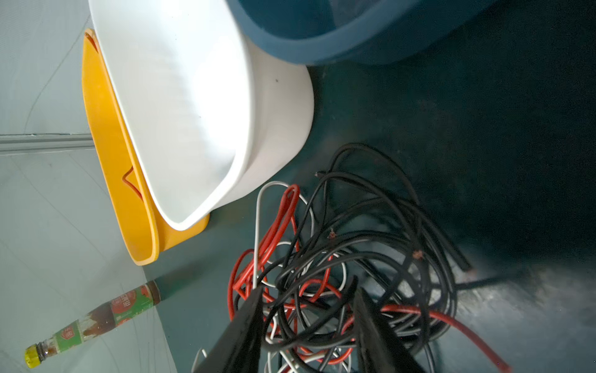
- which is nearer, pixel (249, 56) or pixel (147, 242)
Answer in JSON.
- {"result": "pixel (249, 56)"}
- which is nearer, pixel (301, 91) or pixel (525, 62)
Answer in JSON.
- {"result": "pixel (525, 62)"}
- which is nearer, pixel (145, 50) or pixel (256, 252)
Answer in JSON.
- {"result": "pixel (256, 252)"}
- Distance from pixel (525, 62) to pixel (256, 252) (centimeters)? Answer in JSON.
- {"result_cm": 14.8}
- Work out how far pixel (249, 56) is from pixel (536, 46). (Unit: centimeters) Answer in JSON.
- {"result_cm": 10.8}
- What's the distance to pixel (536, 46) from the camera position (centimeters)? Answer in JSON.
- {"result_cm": 7.8}
